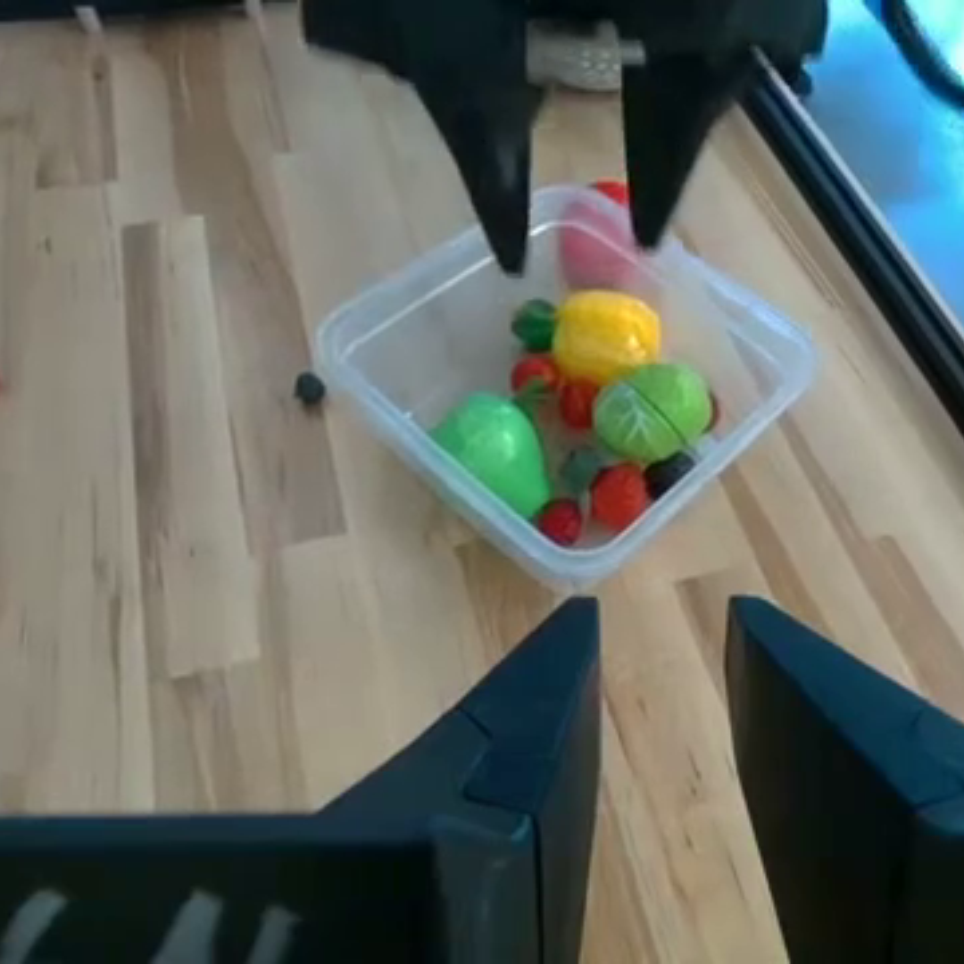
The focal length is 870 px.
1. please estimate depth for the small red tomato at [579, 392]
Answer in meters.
The camera is 0.420 meters from the small red tomato at [579, 392].
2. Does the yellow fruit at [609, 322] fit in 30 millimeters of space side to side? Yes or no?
no
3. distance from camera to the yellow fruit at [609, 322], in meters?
I'd estimate 0.417 meters.
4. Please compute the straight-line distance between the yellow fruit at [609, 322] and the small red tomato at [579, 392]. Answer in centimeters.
Looks like 3.6 centimeters.
